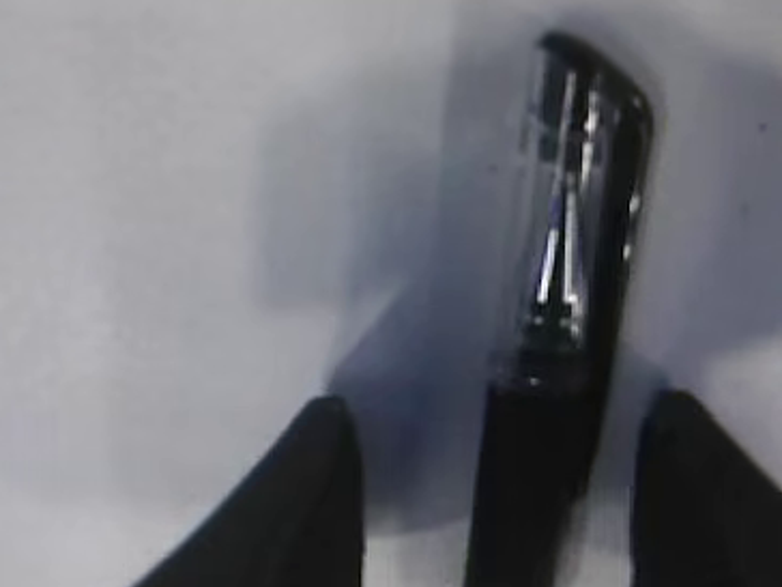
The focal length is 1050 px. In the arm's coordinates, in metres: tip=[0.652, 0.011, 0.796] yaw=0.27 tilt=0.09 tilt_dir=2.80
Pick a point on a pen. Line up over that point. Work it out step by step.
Pen: pixel (561, 312)
Spot straight below the gripper: (490, 425)
Error right in the image ≈ 0.008 m
Error up in the image ≈ 0.018 m
Image right, in the arm's axes = (cos(yaw), sin(yaw)) = (cos(0.27), sin(0.27)) = (0.964, 0.267)
Image up, in the arm's axes = (-sin(yaw), cos(yaw)) = (-0.267, 0.964)
Move = error right × image right + error up × image up = 0.008 × (0.964, 0.267) + 0.018 × (-0.267, 0.964) = (0.003, 0.019) m
Target = tip + move = (0.652, 0.011) + (0.003, 0.019) = (0.655, 0.030) m
Length of the move = √(0.003² + 0.019²) = 0.019 m
Already lined up (within 0.02 m)? 0.019 < 0.02, so yes
